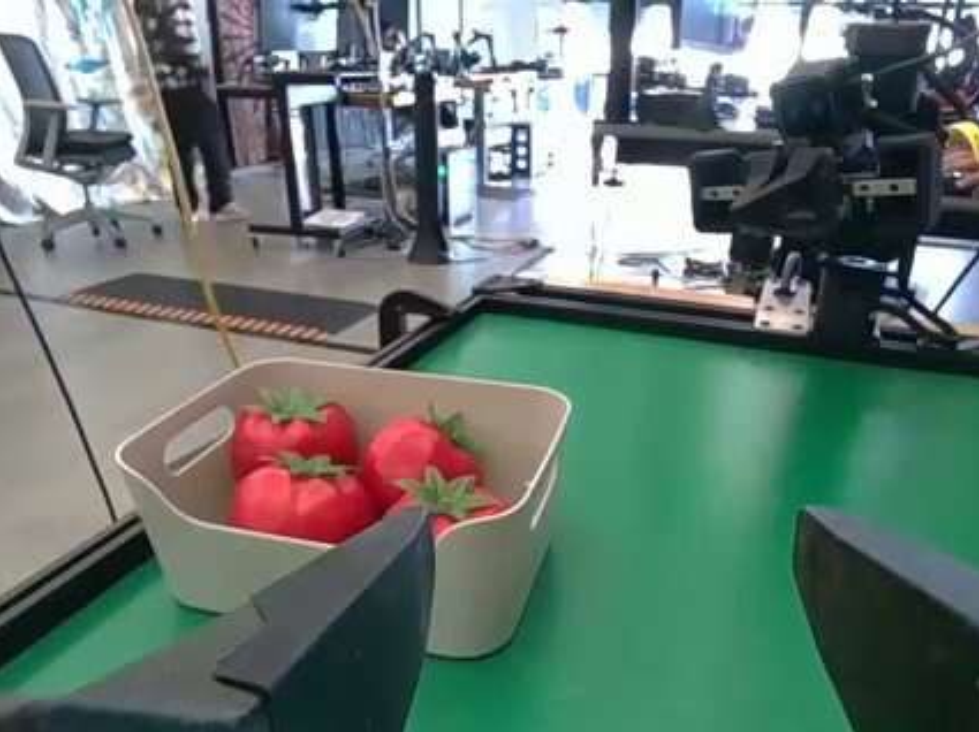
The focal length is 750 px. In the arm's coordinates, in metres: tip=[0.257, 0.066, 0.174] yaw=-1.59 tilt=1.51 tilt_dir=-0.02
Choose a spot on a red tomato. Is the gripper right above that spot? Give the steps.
Red tomato: at (300, 424)
Going straight down, the gripper lands: below the image
Gap right in the image ≈ -0.147 m
Gap up in the image ≈ 0.272 m
Image right, in the arm's axes = (cos(yaw), sin(yaw)) = (cos(-1.59), sin(-1.59)) = (-0.019, -1.000)
Image up, in the arm's axes = (-sin(yaw), cos(yaw)) = (1.000, -0.019)
Move = gap right × image right + gap up × image up = -0.147 × (-0.019, -1.000) + 0.272 × (1.000, -0.019) = (0.275, 0.142) m
Target = tip + move = (0.257, 0.066) + (0.275, 0.142) = (0.532, 0.208) m
Distance to move = √(0.275² + 0.142²) = 0.309 m
Lined up (within 0.02 m)? 0.309 ≥ 0.02, so no
